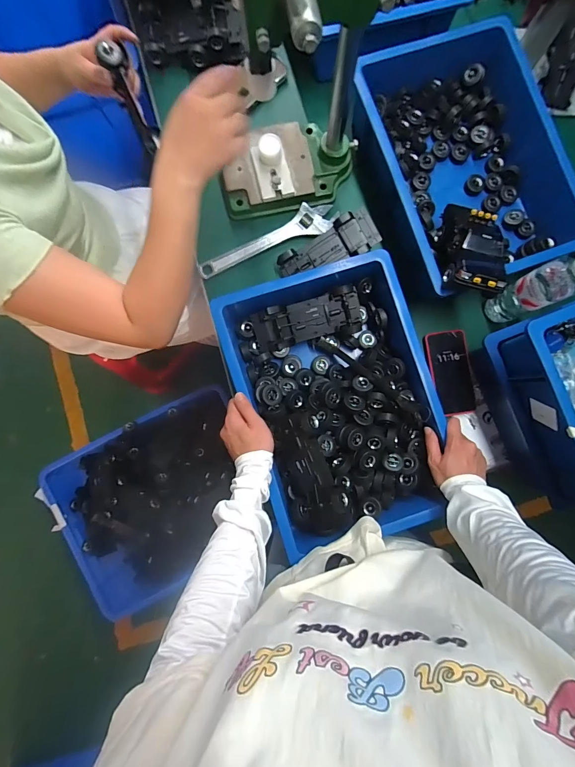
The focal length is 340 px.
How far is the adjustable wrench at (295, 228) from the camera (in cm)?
67.3
